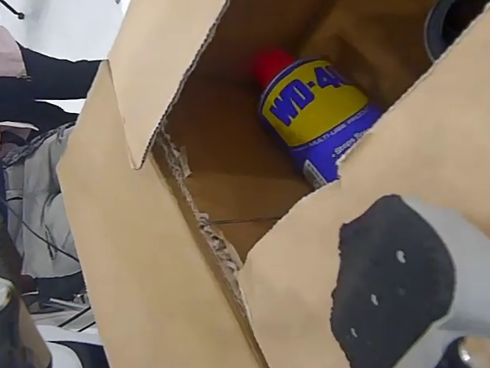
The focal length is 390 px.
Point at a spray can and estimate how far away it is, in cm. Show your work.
Location: (309, 108)
Opposite edges: (275, 136), (341, 76)
Size in pixels = √((341 - 275)² + (136 - 76)²) = 89 px
True size ≈ 5.9 cm
Depth = focal length · true size / size in pixels = 390 · 5.9 / 89 = 25.9 cm
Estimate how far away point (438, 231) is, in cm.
7.9
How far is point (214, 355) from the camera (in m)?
0.175
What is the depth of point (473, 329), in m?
0.071
